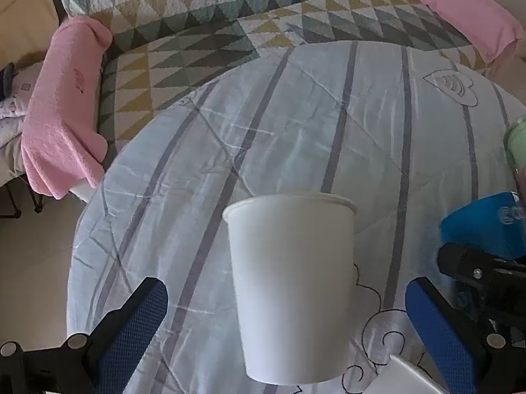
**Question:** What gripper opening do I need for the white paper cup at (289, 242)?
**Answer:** 5.7 cm

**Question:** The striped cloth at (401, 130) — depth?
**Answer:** 23.0 cm

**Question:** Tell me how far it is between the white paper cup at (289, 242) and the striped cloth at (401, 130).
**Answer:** 16.4 cm

